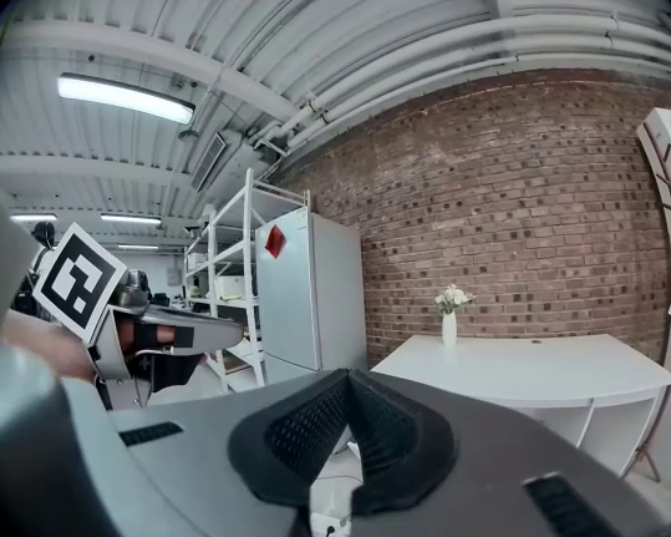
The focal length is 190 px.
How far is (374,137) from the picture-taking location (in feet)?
4.513

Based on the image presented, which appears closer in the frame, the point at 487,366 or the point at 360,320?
the point at 487,366

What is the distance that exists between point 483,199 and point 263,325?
5.123ft

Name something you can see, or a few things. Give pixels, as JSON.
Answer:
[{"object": "desk", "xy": [535, 366]}]

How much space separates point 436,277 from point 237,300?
55.30 inches

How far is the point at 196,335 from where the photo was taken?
146 mm

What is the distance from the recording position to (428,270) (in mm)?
1094

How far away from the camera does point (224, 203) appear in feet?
9.894

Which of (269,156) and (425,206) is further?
(269,156)

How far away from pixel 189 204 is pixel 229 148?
2454 millimetres

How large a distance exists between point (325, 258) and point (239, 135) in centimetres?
187.4

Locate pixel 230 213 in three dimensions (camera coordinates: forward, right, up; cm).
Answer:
(177.7, -105.8, 56.0)

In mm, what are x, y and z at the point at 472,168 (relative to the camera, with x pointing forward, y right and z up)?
(916, 818, 628)

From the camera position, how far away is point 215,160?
184.0 cm

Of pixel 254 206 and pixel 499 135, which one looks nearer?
pixel 499 135

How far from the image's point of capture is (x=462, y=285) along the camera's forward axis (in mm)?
958

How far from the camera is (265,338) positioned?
3.746 ft

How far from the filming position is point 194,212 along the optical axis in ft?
12.111
